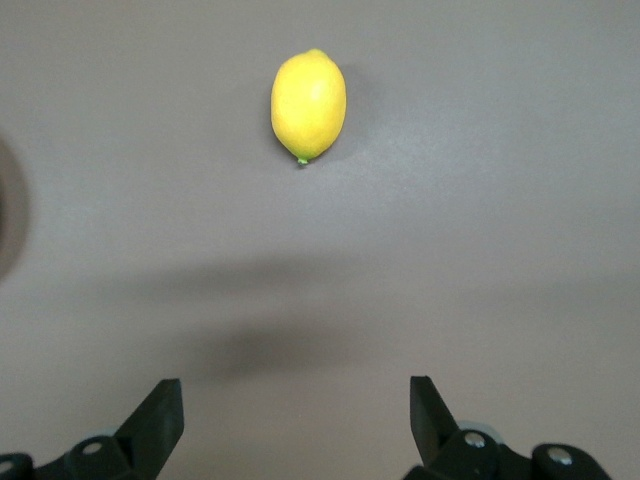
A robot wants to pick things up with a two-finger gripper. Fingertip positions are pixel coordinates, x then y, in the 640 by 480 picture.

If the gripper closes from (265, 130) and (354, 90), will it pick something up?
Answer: Yes

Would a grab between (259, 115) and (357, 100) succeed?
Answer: Yes

